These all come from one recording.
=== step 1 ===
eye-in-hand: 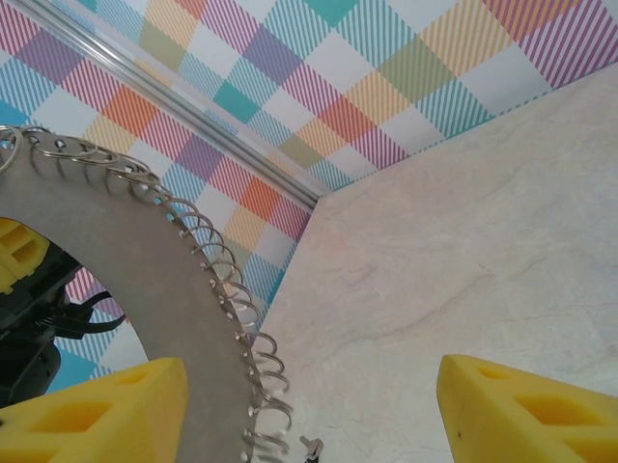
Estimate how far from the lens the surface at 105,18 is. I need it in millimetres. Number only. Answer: 732
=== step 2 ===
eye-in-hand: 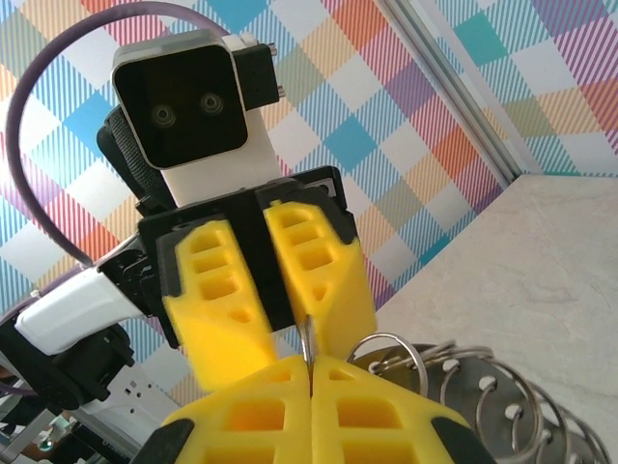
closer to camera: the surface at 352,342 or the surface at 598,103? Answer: surface at 352,342
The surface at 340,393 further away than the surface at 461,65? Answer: No
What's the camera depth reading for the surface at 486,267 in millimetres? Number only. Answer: 670
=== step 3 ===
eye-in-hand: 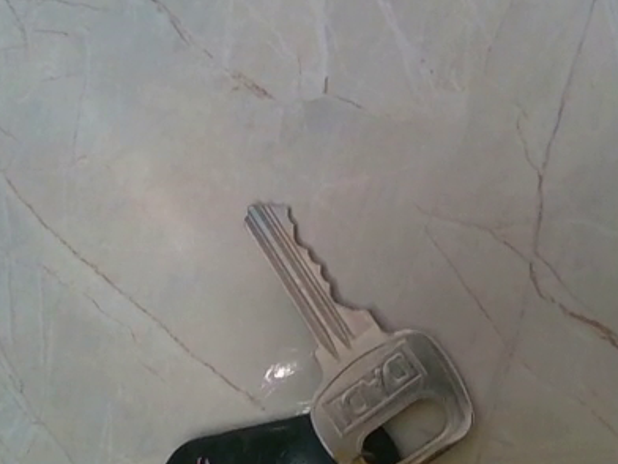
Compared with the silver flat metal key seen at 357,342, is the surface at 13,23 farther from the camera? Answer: Yes
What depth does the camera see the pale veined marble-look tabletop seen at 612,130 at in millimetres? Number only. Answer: 86
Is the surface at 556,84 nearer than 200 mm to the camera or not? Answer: Yes
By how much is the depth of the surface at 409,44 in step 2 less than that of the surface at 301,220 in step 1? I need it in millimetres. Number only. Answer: 218
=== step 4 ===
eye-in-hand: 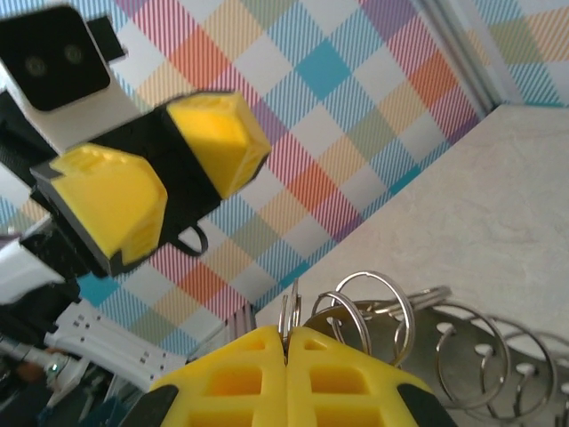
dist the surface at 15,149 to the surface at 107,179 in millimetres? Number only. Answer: 158
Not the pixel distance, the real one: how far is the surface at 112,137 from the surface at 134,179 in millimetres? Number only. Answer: 78
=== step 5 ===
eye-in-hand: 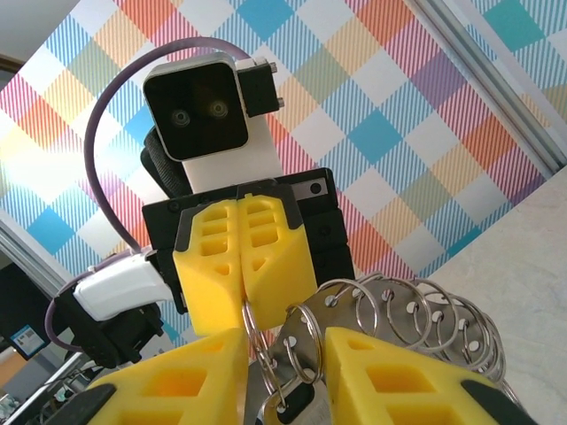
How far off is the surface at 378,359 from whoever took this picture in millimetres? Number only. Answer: 71
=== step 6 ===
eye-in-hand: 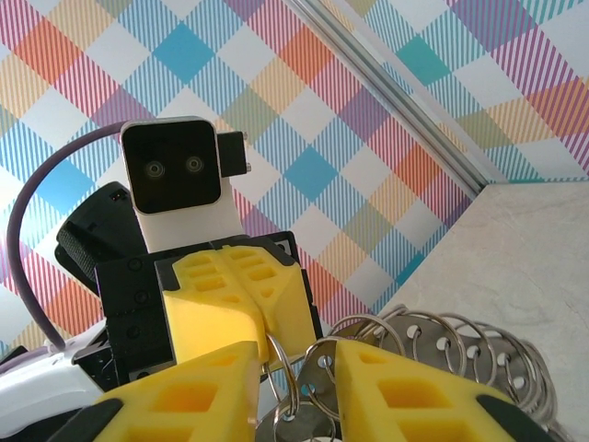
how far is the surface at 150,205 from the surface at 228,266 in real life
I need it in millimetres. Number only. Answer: 57
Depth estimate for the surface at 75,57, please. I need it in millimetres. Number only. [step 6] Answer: 677
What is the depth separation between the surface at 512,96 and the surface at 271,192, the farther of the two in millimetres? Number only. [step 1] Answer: 430
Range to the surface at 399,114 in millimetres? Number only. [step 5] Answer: 742
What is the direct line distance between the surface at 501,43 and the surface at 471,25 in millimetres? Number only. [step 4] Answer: 71
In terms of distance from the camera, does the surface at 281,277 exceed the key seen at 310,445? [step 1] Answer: Yes
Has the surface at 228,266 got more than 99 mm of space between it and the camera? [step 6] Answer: Yes
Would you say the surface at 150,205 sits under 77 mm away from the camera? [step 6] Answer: No
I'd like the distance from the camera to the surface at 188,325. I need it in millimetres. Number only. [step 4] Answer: 867
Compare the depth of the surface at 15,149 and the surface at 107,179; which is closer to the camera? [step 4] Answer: surface at 107,179
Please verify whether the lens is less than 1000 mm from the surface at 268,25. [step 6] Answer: Yes
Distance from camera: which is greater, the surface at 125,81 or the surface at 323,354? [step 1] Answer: surface at 125,81
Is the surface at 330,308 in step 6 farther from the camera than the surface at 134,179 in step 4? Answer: Yes
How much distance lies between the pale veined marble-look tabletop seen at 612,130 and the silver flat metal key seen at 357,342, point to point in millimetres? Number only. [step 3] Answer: 50
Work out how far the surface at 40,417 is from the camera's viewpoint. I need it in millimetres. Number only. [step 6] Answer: 320
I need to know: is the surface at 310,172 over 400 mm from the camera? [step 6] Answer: Yes
